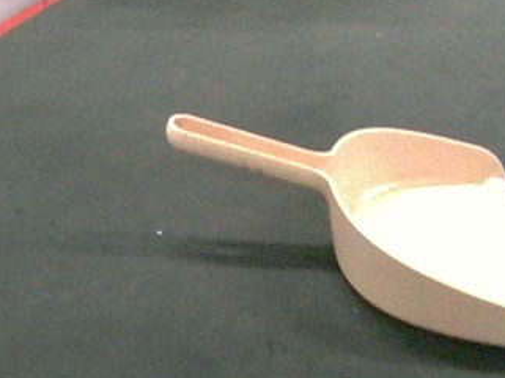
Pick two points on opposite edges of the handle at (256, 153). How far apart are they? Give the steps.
Real span ≈ 12.1 cm
Edges: (167, 128), (323, 172)
Span in pixels = √((323 - 167)² + (172 - 128)²) = 162 px
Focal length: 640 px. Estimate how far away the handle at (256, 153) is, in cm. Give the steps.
Distance = focal length · real span / span in pixels = 640 · 12.1 / 162 = 47.8 cm
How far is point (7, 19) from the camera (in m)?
1.256
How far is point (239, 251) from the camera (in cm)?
50.3
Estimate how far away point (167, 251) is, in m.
0.512
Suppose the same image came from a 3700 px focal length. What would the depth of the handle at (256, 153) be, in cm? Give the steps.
Distance = focal length · real span / span in pixels = 3700 · 12.1 / 162 = 276.4 cm
